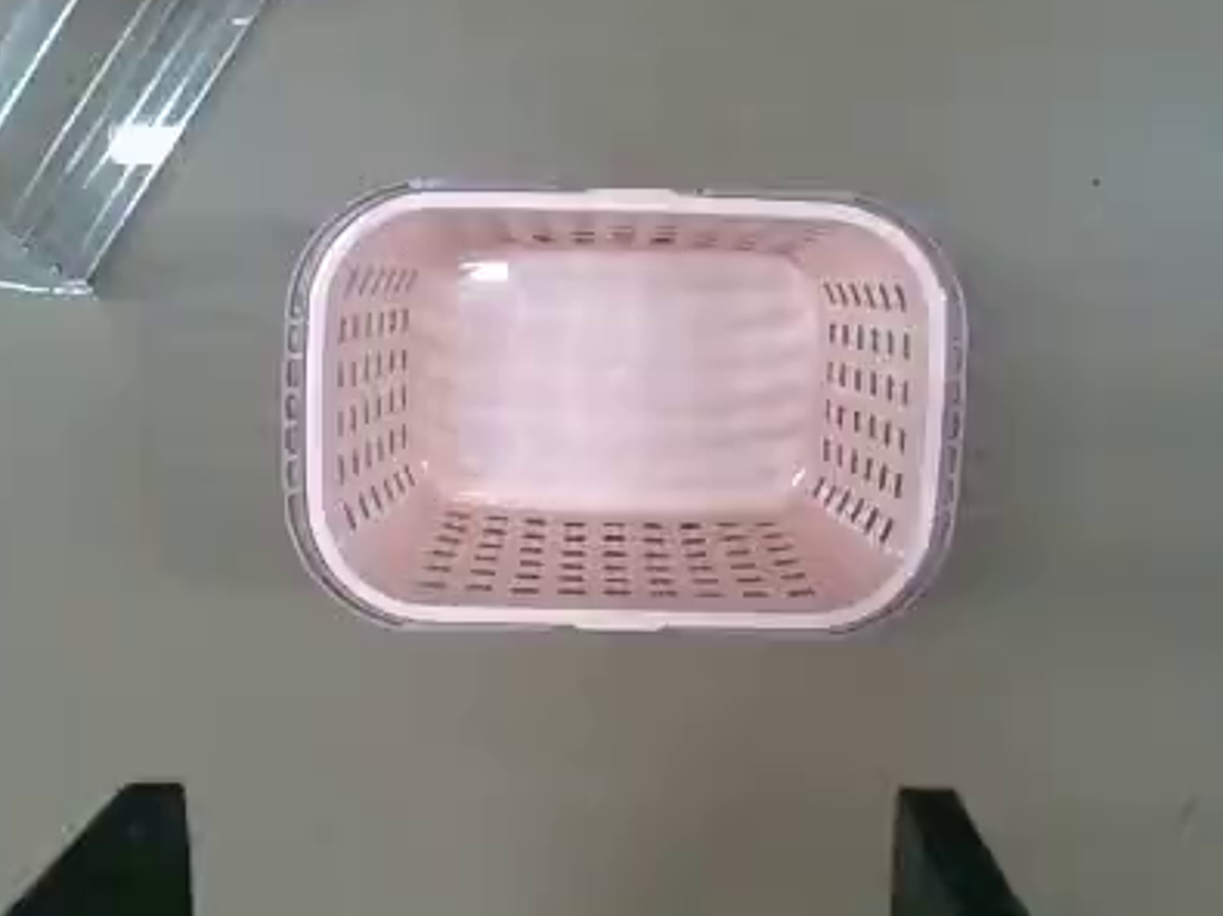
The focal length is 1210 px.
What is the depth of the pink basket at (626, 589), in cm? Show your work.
True size ≈ 30.1 cm
Edge pixels: (282, 401), (959, 418)
Size in the image = √((959 − 282)² + (418 − 401)²) = 677 px
Distance = focal length × true size ÷ size in the image = 1210 × 30.1 ÷ 677 = 53.8 cm
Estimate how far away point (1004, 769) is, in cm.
74.0
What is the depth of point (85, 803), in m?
0.731
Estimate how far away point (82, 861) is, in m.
0.120
